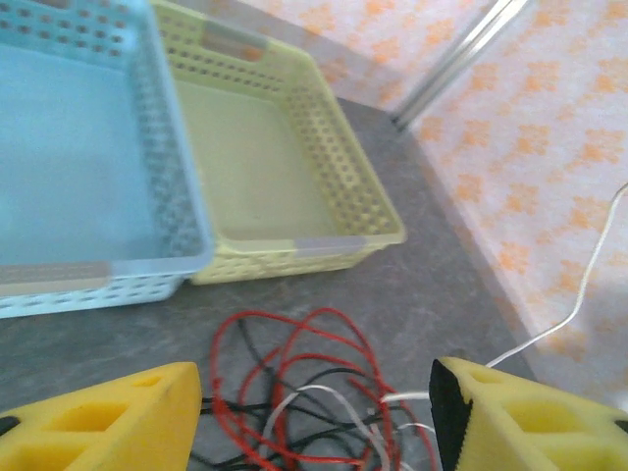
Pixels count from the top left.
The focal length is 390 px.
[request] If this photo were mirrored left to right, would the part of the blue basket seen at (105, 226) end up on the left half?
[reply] no
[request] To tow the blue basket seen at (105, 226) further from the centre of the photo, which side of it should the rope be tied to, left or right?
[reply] left
